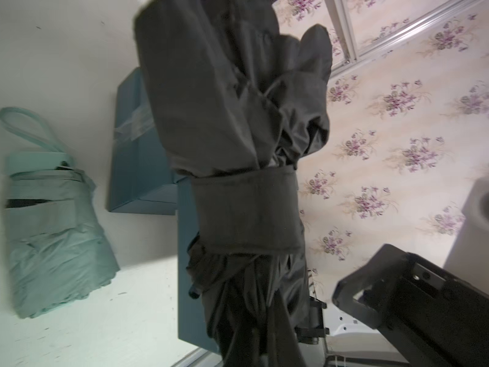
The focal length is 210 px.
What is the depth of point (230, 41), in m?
0.075
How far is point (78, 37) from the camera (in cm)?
32.7
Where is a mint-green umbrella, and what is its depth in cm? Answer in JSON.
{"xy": [53, 238], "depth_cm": 21.2}
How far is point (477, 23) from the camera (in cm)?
69.0
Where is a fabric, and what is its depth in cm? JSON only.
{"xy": [234, 127], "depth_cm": 7.0}
